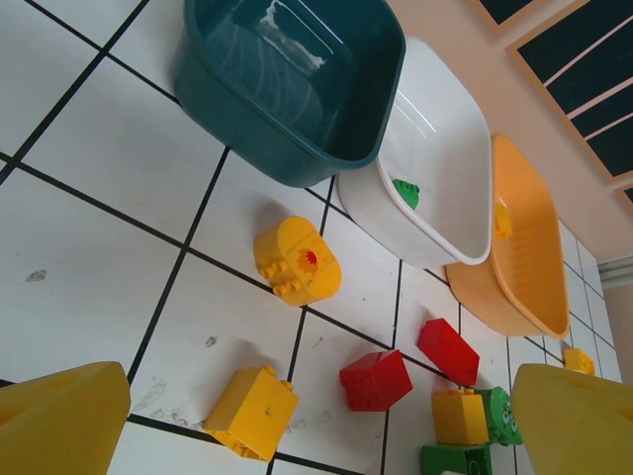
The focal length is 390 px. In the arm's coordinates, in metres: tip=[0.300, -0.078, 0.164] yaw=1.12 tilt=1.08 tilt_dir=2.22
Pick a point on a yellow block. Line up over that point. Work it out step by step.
Yellow block: at (251, 415)
Where the gripper would land: (126, 404)
Gap right in the image ≈ 0.056 m
Gap up in the image ≈ -0.004 m
Image right, in the arm's axes = (cos(yaw), sin(yaw)) = (cos(1.12), sin(1.12)) = (0.436, 0.900)
Image up, in the arm's axes = (-sin(yaw), cos(yaw)) = (-0.900, 0.436)
Move = gap right × image right + gap up × image up = 0.056 × (0.436, 0.900) + (-0.004) × (-0.900, 0.436) = (0.028, 0.049) m
New position = tip + move = (0.300, -0.078) + (0.028, 0.049) = (0.328, -0.029) m
Distance to move = √(0.028² + 0.049²) = 0.056 m
Lined up before the move (within 0.02 m)? 0.056 ≥ 0.02, so no
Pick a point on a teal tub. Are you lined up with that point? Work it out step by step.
Teal tub: at (291, 79)
Where the gripper would land: (126, 404)
Gap right in the image ≈ 0.087 m
Gap up in the image ≈ 0.282 m
Image right, in the arm's axes = (cos(yaw), sin(yaw)) = (cos(1.12), sin(1.12)) = (0.436, 0.900)
Image up, in the arm's axes = (-sin(yaw), cos(yaw)) = (-0.900, 0.436)
Move = gap right × image right + gap up × image up = 0.087 × (0.436, 0.900) + 0.282 × (-0.900, 0.436) = (-0.216, 0.201) m
New position = tip + move = (0.300, -0.078) + (-0.216, 0.201) = (0.084, 0.123) m
Distance to move = √((-0.216)² + 0.201²) = 0.295 m
Lined up (within 0.02 m)? 0.295 ≥ 0.02, so no
